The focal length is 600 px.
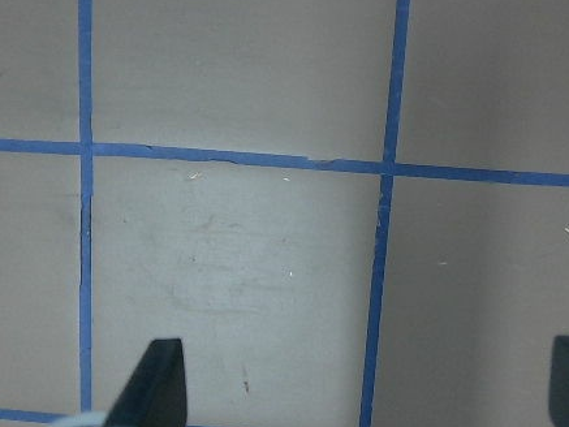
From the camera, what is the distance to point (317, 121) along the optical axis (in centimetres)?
46.6

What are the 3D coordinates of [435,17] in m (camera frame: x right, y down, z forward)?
(0.114, -0.148, 0.446)

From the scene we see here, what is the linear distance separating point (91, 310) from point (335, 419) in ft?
0.722

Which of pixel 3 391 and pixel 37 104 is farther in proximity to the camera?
pixel 3 391

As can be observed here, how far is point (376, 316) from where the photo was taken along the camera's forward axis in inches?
19.13

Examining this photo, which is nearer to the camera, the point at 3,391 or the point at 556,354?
the point at 556,354

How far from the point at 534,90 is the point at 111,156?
33.3 centimetres

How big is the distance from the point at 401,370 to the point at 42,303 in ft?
0.983

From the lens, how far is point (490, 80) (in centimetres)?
45.0

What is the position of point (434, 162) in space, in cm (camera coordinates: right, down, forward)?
(11.7, -4.0, 46.3)

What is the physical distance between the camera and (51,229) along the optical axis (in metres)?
0.497

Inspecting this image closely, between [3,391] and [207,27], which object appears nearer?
[207,27]

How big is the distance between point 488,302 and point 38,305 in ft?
1.204

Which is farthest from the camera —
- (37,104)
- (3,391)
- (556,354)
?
(3,391)

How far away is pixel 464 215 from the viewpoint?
0.467 meters

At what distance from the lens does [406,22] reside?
0.449 meters

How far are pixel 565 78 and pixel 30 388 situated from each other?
1.641ft

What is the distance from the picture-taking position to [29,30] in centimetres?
47.2

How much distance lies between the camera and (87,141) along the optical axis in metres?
0.483

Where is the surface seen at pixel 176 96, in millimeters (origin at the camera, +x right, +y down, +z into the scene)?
(-84, -91, 472)

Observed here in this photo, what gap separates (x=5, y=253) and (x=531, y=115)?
1.420 feet

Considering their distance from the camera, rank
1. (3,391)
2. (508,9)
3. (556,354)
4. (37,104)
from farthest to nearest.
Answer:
(3,391) → (37,104) → (508,9) → (556,354)

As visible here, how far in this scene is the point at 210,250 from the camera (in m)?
0.489
